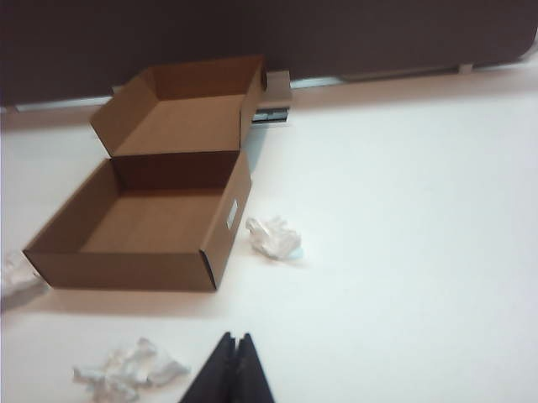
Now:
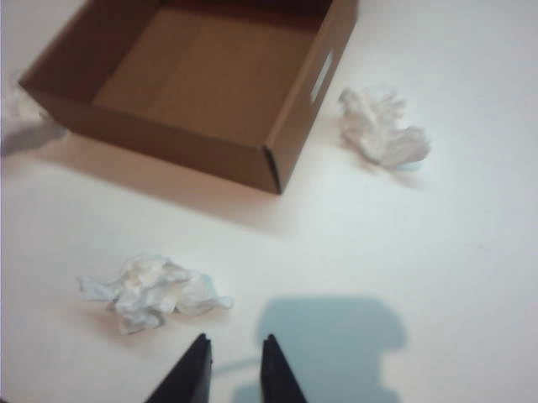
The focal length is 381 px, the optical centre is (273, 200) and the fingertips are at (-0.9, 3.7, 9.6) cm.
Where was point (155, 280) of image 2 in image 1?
[133, 354]
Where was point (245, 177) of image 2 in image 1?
[190, 283]
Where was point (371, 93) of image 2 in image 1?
[263, 217]
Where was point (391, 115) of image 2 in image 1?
[278, 228]
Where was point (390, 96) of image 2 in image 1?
[276, 218]
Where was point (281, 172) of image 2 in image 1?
[214, 272]
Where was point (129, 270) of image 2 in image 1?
[111, 358]
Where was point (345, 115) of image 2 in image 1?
[250, 233]
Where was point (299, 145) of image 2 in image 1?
[224, 257]
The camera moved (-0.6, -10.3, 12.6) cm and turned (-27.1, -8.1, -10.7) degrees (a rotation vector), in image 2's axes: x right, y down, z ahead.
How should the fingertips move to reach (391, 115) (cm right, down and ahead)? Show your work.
Same point in image 1: (278, 228)
Lens distortion: small
Corrected for the turn = (278, 228) rotated by (27.1, 8.1, 10.7) degrees = (348, 45)
Parallax in y = 45 - 115 = -70 px
Pixels from centre = 45 - 200 = -155 px
Depth = (focal length * move down - pixels from centre * move ahead) / parallax = (381 * (-10.3) - (-155) * 12.6) / (-70) = (-3924.3 - (-1953)) / (-70) = -1971.3 / (-70) = 28.2 cm
Right of the camera = (x - centre x) * depth / focal length = (391 - 273) * 28.2 / 381 = 8.7 cm
Down from the camera = (y - centre y) * depth / focal length = (115 - 200) * 28.2 / 381 = -6.3 cm
From the fingertips = (right, down, depth) - fingertips = (8.7, -6.3, 28.2) - (-0.9, 3.7, 9.6) = (9.6, -10.0, 18.6) cm
Between the fingers? no
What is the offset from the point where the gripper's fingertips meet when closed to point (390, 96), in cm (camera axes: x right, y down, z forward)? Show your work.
Same point in image 1: (276, 218)
Lens distortion: small
Corrected for the turn = (276, 218) rotated by (27.1, 8.1, 10.7) degrees = (349, 33)
Parallax in y = 33 - 96 = -63 px
Pixels from centre = 33 - 200 = -167 px
Depth = (focal length * move down - pixels from centre * move ahead) / parallax = (381 * (-10.3) - (-167) * 12.6) / (-63) = (-3924.3 - (-2104.2)) / (-63) = -1820.1 / (-63) = 28.9 cm
Right of the camera = (x - centre x) * depth / focal length = (390 - 273) * 28.9 / 381 = 8.9 cm
Down from the camera = (y - centre y) * depth / focal length = (96 - 200) * 28.9 / 381 = -7.9 cm
From the fingertips = (right, down, depth) - fingertips = (8.9, -7.9, 28.9) - (-0.9, 3.7, 9.6) = (9.8, -11.6, 19.3) cm
Between the fingers? no
